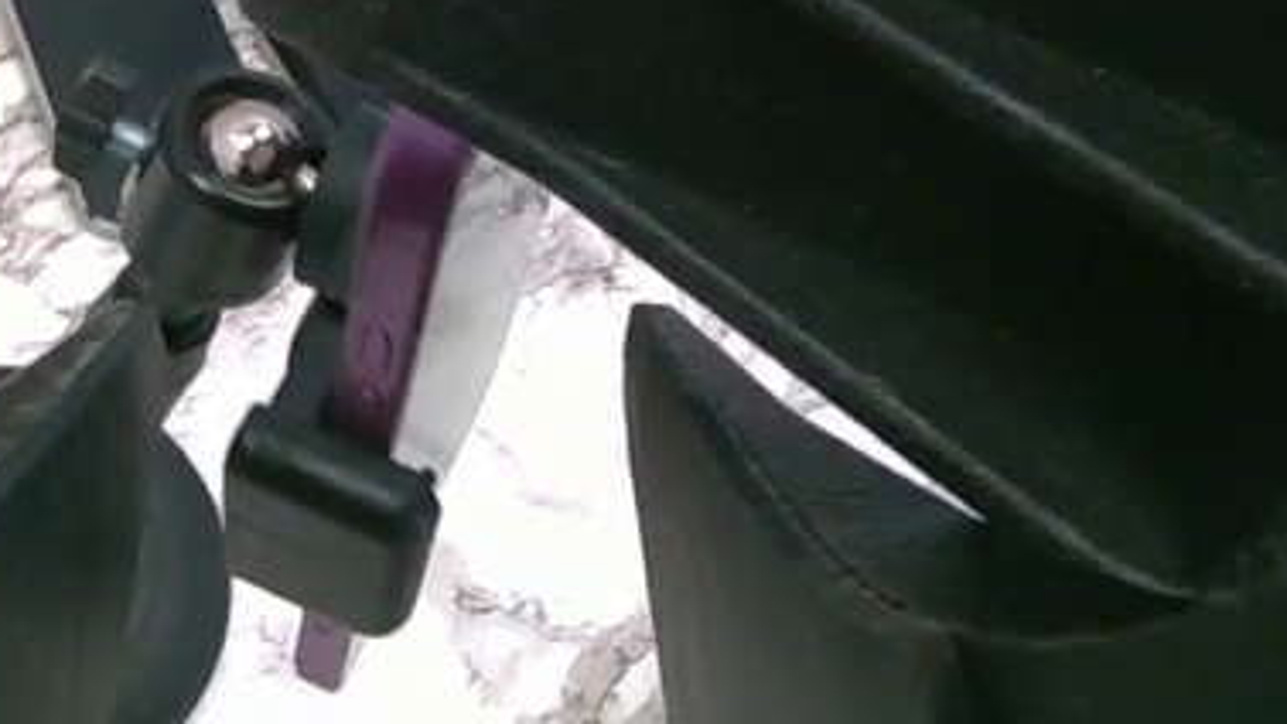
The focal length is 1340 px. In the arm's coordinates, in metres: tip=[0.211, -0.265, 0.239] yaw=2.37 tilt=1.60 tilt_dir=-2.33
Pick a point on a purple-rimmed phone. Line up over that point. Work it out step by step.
Purple-rimmed phone: at (448, 216)
Where the gripper would land: (394, 336)
Error right in the picture ≈ -0.001 m
Error up in the picture ≈ 0.004 m
Picture right, in the arm's axes = (cos(yaw), sin(yaw)) = (cos(2.37), sin(2.37)) = (-0.717, 0.697)
Picture up, in the arm's axes = (-sin(yaw), cos(yaw)) = (-0.697, -0.717)
Move = error right * picture right + error up * picture up = -0.001 * (-0.717, 0.697) + 0.004 * (-0.697, -0.717) = (-0.002, -0.004) m
New position = tip + move = (0.211, -0.265) + (-0.002, -0.004) = (0.209, -0.269) m
Length of the move = sqrt((-0.002)^2 + (-0.004)^2) = 0.004 m
Lined up before the move (within 0.02 m)? 0.004 < 0.02, so yes
